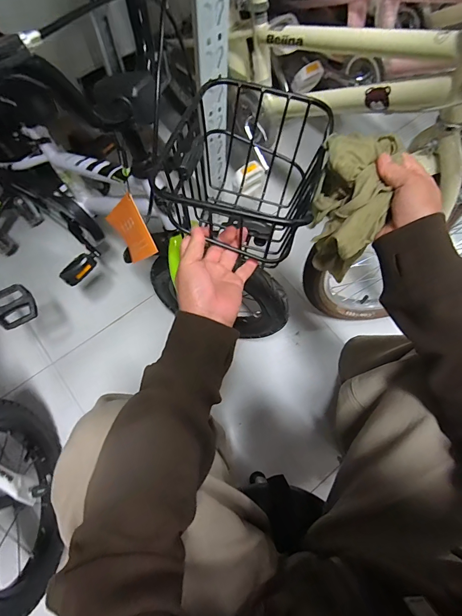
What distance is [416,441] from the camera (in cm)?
37.8

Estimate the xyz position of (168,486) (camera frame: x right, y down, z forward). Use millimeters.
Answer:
(-53, 149, 284)

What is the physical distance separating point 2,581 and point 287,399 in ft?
1.966

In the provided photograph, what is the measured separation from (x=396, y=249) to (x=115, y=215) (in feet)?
1.353

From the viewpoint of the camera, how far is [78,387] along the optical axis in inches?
32.26

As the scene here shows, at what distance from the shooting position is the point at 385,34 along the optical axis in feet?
1.523

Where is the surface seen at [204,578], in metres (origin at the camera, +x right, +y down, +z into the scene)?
(-0.027, 0.279, 0.351)

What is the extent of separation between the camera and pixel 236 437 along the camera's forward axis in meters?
0.781

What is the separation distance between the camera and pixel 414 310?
0.344m

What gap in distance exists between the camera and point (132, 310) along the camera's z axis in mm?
893

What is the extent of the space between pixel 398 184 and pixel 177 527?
0.386 m

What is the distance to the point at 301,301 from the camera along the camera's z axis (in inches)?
35.20

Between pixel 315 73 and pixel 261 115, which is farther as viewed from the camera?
pixel 315 73

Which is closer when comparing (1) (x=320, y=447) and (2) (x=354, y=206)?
(2) (x=354, y=206)

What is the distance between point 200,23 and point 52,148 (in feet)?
1.139

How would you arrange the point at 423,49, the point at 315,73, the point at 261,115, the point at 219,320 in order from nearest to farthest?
the point at 219,320
the point at 423,49
the point at 261,115
the point at 315,73

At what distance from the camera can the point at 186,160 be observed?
0.410 meters

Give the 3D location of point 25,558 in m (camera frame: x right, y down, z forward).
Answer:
(-0.349, 0.425, 0.577)

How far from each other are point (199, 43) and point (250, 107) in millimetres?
257

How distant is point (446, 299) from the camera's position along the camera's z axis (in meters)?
0.325

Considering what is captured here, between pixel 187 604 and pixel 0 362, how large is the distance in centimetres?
71.3

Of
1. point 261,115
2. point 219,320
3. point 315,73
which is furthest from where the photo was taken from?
point 315,73

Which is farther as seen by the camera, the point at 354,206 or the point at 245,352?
the point at 245,352
